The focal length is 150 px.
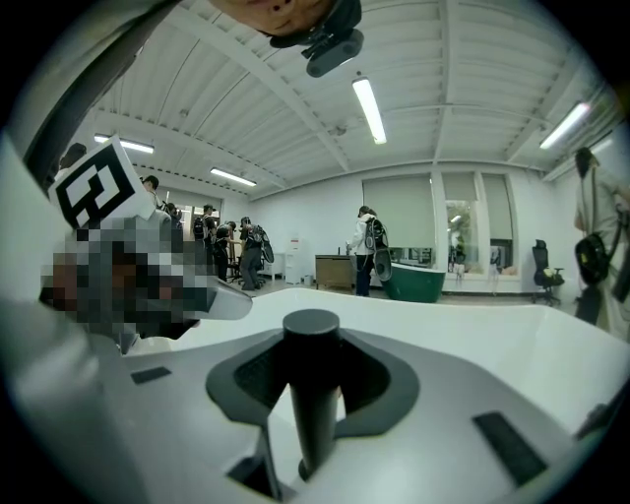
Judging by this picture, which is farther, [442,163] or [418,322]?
[442,163]

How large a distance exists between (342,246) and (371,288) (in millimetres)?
1198

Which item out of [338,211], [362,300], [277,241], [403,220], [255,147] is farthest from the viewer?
[277,241]

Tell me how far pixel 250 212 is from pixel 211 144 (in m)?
2.971

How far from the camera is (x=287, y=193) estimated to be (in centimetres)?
425.3

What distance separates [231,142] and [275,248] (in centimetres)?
303.5

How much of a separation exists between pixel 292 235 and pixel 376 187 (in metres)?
2.536

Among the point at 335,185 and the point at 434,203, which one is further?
the point at 335,185

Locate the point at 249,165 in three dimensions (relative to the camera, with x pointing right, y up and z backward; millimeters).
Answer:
(-1566, 2095, -3004)

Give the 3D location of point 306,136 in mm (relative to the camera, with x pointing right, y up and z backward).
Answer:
(-178, 2144, -2258)

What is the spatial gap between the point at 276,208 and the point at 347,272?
308.6 centimetres

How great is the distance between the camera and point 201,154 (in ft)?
7.761

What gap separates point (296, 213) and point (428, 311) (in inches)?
157.72

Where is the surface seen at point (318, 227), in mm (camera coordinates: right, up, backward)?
(50, 714, -3826)

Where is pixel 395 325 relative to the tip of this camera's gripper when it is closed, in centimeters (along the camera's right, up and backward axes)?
(36.6, -26.7, -49.0)

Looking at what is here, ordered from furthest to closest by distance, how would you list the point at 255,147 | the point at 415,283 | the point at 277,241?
the point at 277,241 > the point at 255,147 > the point at 415,283

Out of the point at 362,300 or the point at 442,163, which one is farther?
the point at 442,163

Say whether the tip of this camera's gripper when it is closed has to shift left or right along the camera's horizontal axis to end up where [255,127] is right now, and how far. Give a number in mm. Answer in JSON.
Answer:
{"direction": "left", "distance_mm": 1018}

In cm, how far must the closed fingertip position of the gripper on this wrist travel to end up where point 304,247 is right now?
387.2

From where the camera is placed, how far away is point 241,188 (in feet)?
14.058

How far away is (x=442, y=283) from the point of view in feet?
6.565

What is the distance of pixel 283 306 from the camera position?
739mm

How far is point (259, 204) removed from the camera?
191.11 inches

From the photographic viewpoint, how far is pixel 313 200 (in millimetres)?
3869

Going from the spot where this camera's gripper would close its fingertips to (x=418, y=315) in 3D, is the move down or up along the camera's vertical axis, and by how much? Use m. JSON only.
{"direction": "down", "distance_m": 0.218}

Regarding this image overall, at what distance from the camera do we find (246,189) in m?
4.410

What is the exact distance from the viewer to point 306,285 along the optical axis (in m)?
3.482
